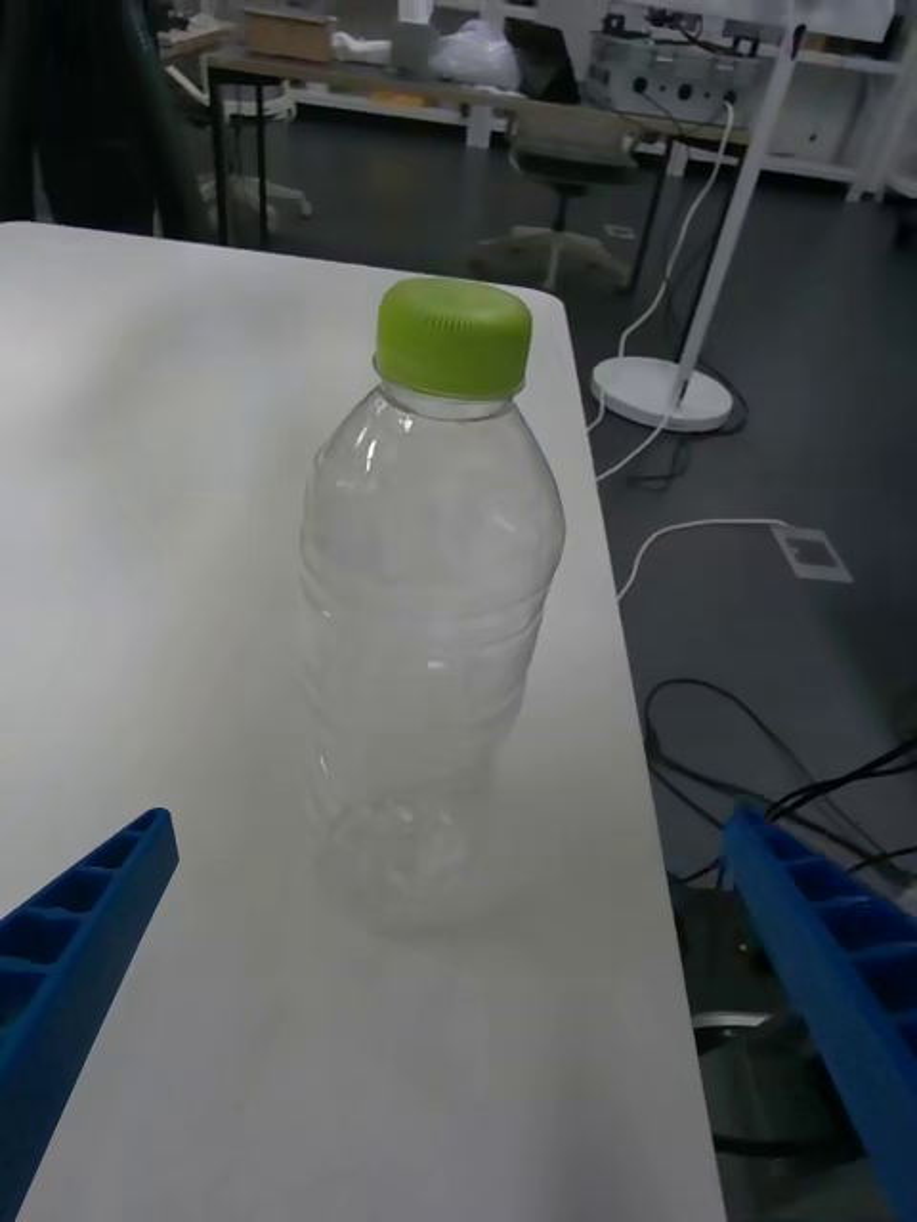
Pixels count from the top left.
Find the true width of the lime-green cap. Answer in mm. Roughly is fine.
30 millimetres.
